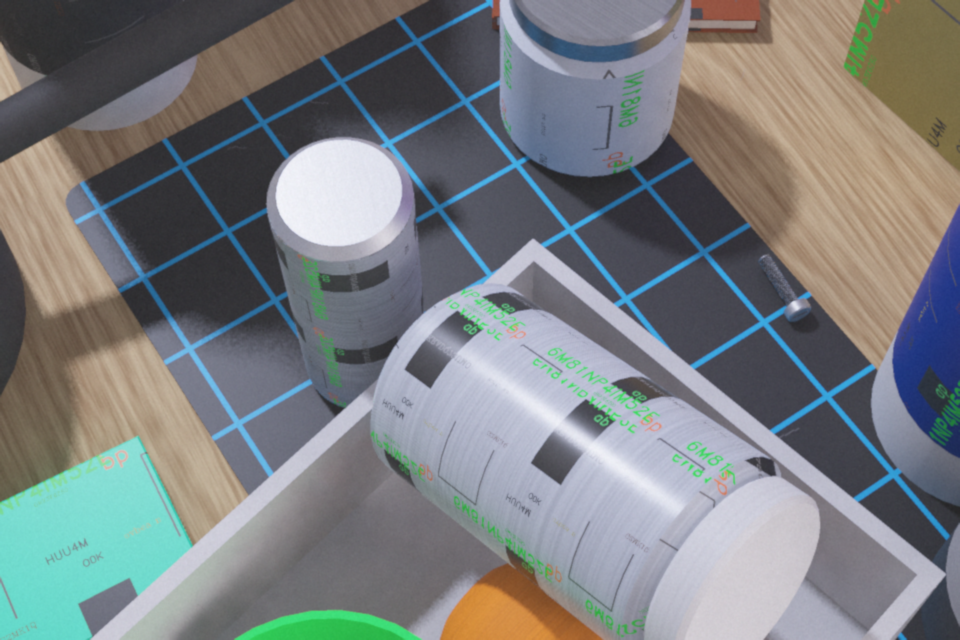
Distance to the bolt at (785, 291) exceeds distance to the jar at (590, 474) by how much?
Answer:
About 0.185 m further away.
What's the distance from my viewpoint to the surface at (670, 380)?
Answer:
Roughly 0.590 m.
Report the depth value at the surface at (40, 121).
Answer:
0.622 m from the camera.
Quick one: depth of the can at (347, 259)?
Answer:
Maybe 0.546 m.
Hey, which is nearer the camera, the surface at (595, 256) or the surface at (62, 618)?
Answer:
It's the surface at (62, 618).
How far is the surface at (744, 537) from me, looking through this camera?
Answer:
That's 0.471 m.
